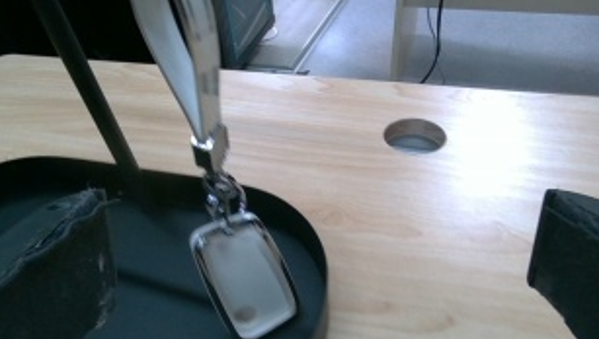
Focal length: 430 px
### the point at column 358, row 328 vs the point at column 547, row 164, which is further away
the point at column 547, row 164

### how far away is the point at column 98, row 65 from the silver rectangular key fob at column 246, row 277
about 40.0 cm

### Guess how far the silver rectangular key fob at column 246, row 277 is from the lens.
about 20.8 cm

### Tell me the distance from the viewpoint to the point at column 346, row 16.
about 218.9 cm

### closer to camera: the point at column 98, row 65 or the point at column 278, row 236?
the point at column 278, row 236

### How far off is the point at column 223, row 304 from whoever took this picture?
about 20.5 cm

